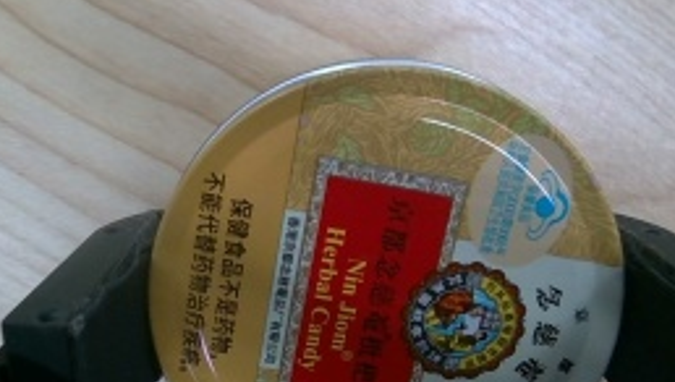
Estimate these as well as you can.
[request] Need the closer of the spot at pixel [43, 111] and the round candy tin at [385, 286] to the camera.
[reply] The round candy tin at [385, 286]
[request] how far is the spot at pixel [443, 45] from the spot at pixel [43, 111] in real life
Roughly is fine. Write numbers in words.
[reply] Seventy-one millimetres
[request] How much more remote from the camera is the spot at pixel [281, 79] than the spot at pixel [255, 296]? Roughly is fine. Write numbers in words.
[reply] Twenty-one millimetres
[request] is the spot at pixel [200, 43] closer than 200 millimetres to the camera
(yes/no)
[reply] Yes
